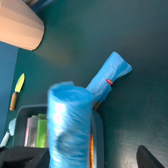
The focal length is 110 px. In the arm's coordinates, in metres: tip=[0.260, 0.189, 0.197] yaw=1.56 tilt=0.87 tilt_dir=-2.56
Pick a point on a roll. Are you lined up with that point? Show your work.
Roll: at (69, 129)
Where the gripper would land if lowered vertically: (137, 134)
Error right in the image ≈ -0.027 m
Error up in the image ≈ 0.020 m
Image right, in the arm's axes = (cos(yaw), sin(yaw)) = (cos(1.56), sin(1.56)) = (0.011, 1.000)
Image up, in the arm's axes = (-sin(yaw), cos(yaw)) = (-1.000, 0.011)
Move = error right × image right + error up × image up = -0.027 × (0.011, 1.000) + 0.020 × (-1.000, 0.011) = (-0.020, -0.027) m
New position = tip + move = (0.260, 0.189) + (-0.020, -0.027) = (0.240, 0.162) m
Length of the move = √((-0.020)² + (-0.027)²) = 0.034 m
Lined up (within 0.02 m)? 0.034 ≥ 0.02, so no
